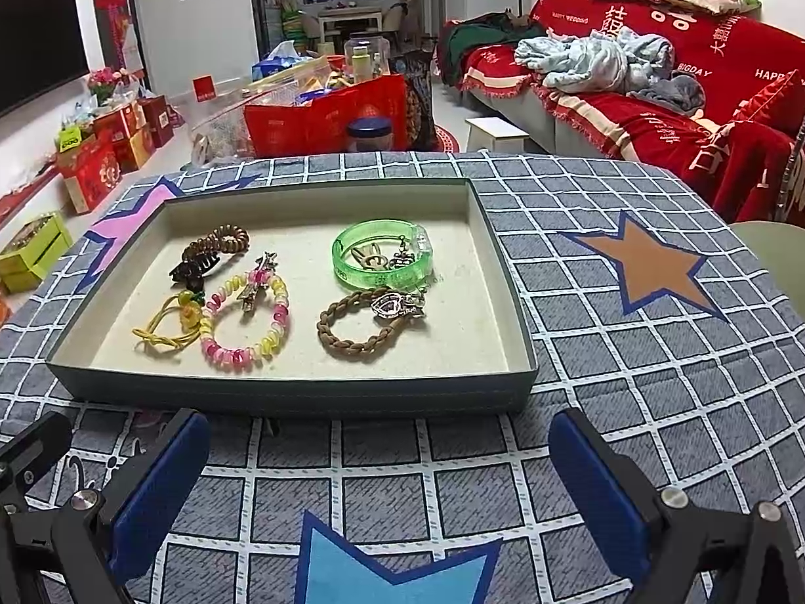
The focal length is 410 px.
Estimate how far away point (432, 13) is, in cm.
460.4
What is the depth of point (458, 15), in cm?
384.4
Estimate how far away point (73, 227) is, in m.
1.639
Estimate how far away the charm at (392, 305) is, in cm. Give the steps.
True size ≈ 3.3 cm
Endpoints: (371, 305), (423, 305)
Size in the image = 423 - 371 = 52 px
Distance from the camera = focal length * true size / size in the image = 410 * 3.3 / 52 = 26.0 cm
